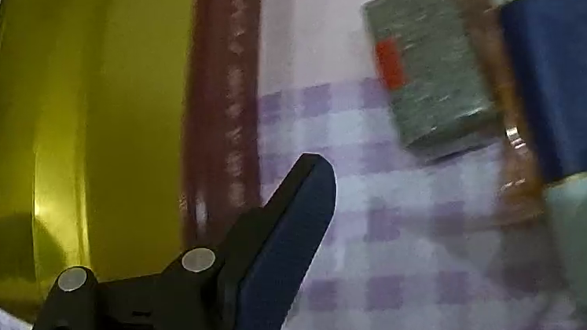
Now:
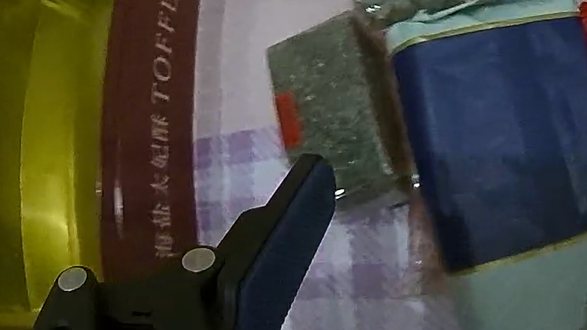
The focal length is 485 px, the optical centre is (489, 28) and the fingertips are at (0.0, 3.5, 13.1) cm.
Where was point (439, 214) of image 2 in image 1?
[544, 133]
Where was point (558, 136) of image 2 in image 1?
out of view
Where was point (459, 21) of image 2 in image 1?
out of view
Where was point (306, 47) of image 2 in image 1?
[407, 2]
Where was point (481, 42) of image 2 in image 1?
[573, 0]
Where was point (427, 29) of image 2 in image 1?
out of view
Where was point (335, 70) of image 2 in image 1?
[435, 22]
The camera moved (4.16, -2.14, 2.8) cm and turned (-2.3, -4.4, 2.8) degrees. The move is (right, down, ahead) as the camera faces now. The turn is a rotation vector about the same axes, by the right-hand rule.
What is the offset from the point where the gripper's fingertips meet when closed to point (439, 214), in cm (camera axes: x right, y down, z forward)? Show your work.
In image 1: (544, 133)
Lens distortion: small
Corrected for the turn = (544, 133) rotated by (2.3, 4.4, -2.8) degrees = (586, 110)
Disparity in x = 586 − 439 = 147 px
Pixels from centre = 586 − 489 = 97 px
Depth = (focal length × move right − pixels from centre × move ahead) / disparity = (485 × 4.16 − 97 × 2.8) / 147 = (2017.6 − 271.6) / 147 = 1746 / 147 = 11.9 cm
Right of the camera ≈ -1.3 cm
Down from the camera ≈ 4.8 cm
From the fingertips = (right, down, depth) − fingertips = (-1.3, 4.8, 11.9) − (0.0, 3.5, 13.1) = (-1.3, 1.3, -1.2) cm
Would closing now pinch that exact spot? maybe
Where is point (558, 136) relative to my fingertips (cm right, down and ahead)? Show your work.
In image 1: out of view, so can't triangulate
Depth by eye ≈ 12.0 cm
Right of the camera = (x − centre x) × depth / focal length = (558 − 489) × 12.0 / 485 = 1.7 cm
Down from the camera = (y − centre y) × depth / focal length = (136 − 28) × 12.0 / 485 = 2.7 cm
From the fingertips = (right, down, depth) − fingertips = (1.7, 2.7, 12.0) − (0.0, 3.5, 13.1) = (1.7, -0.8, -1.1) cm
Would closing now pinch that exact spot? maybe
